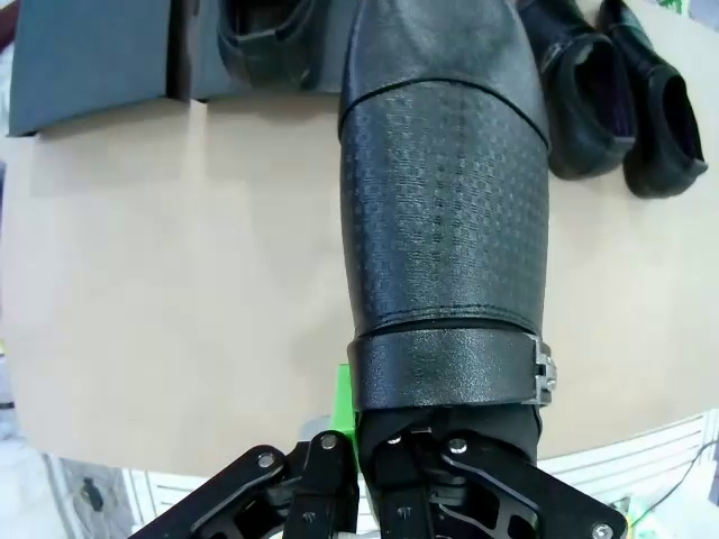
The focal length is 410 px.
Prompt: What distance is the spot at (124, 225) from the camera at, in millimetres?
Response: 370 mm.

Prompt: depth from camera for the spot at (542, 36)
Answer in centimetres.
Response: 33.3 cm.

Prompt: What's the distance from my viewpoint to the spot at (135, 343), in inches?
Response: 14.6 in.

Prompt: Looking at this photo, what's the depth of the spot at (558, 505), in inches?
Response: 3.0 in.

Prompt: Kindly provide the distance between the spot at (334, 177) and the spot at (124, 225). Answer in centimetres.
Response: 22.2 cm.

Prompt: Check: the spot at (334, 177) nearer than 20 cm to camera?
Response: No.

